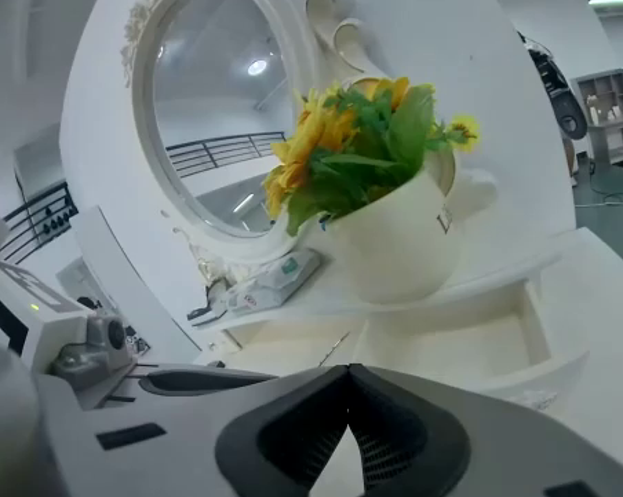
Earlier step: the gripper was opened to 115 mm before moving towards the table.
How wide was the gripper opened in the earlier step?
115 mm

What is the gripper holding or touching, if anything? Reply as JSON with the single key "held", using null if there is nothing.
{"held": null}

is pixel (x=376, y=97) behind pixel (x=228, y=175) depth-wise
no

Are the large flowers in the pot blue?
No, they're yellow.

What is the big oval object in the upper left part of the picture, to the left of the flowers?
It is a mirror with an ornate white frame.

